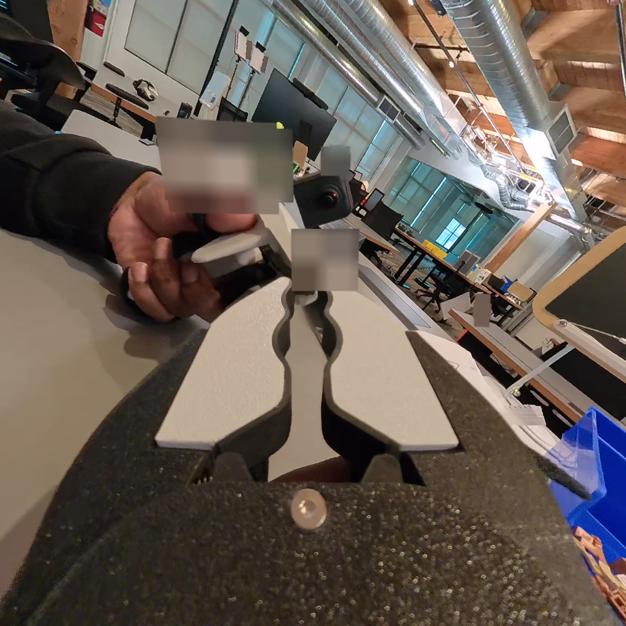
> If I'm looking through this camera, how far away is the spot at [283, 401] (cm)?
Depth: 7.3 cm.
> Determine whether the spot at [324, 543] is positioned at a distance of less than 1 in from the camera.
no
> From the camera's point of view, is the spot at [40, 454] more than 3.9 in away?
yes
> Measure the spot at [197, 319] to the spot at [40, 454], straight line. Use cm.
Somewhere around 14.5 cm.
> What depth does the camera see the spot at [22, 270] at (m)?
The spot at [22, 270] sits about 0.207 m away.
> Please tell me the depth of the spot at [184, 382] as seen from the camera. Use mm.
That's 77 mm.
